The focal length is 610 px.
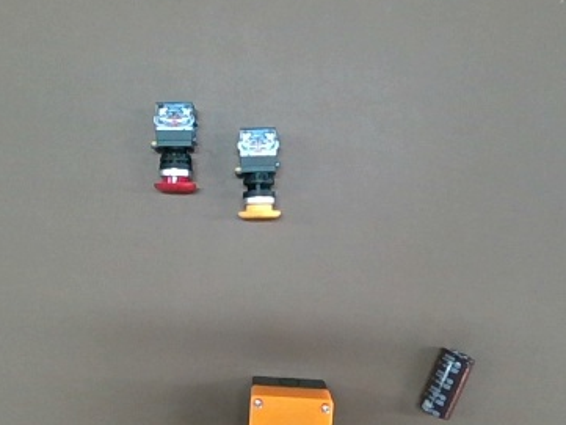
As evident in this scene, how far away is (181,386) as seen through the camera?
57.6cm

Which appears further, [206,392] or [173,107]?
[206,392]

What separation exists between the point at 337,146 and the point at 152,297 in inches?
8.89

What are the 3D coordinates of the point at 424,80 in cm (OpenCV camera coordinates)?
(12.9, -12.1, 57.8)

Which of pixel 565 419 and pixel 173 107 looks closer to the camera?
pixel 173 107

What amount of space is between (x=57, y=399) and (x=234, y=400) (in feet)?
0.571

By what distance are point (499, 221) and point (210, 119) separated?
11.32 inches

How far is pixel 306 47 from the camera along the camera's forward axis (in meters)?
0.574

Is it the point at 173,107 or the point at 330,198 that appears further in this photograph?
the point at 330,198

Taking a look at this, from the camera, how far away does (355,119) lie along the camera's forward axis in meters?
0.577

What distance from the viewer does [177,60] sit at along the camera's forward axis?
56.9 cm

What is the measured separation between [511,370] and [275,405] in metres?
0.238

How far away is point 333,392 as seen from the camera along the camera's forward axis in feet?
1.907

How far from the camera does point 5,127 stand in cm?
56.4

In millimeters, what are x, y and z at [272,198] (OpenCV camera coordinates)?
(-11, -12, 548)

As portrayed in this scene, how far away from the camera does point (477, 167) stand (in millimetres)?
582

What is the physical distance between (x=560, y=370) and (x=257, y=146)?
0.361 meters

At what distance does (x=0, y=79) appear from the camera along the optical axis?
56.3cm

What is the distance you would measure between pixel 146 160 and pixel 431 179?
10.56 inches

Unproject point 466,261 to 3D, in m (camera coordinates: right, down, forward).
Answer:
(0.173, 0.047, 0.583)

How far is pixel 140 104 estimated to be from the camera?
569 mm
